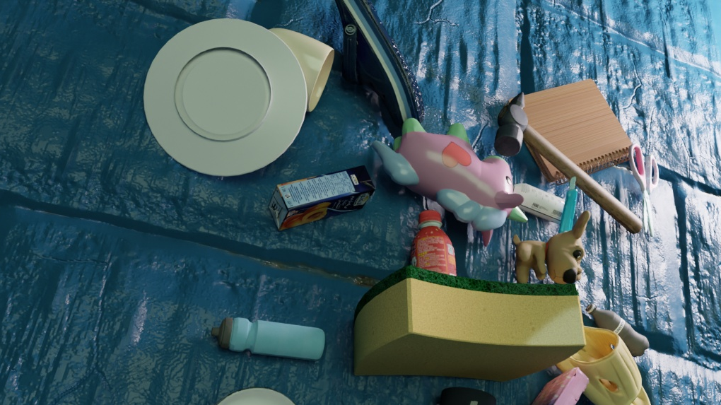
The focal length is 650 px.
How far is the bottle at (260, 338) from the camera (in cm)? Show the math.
Edge pixels: (211, 331), (325, 345)
Physical size parallel to the image plane ≈ 13.7 cm
Size in the image = √((325 − 211)² + (345 − 331)²) = 115 px
Distance = focal length × physical size ÷ size in the image = 650 × 13.7 ÷ 115 = 77.4 cm
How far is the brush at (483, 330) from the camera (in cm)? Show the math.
Edge pixels: (354, 319), (584, 328)
Physical size parallel to the image plane ≈ 28.1 cm
Size in the image = √((584 − 354)² + (328 − 319)²) = 230 px
Distance = focal length × physical size ÷ size in the image = 650 × 28.1 ÷ 230 = 79.4 cm
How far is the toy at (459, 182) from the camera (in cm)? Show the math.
Edge pixels: (401, 134), (527, 221)
Physical size parallel to the image plane ≈ 22.0 cm
Size in the image = √((527 − 401)² + (221 − 134)²) = 153 px
Distance = focal length × physical size ÷ size in the image = 650 × 22.0 ÷ 153 = 93.5 cm
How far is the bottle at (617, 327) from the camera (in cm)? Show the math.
Edge pixels: (588, 304), (645, 351)
Physical size parallel to the image plane ≈ 11.2 cm
Size in the image = √((645 − 588)² + (351 − 304)²) = 74 px
Distance = focal length × physical size ÷ size in the image = 650 × 11.2 ÷ 74 = 98.4 cm
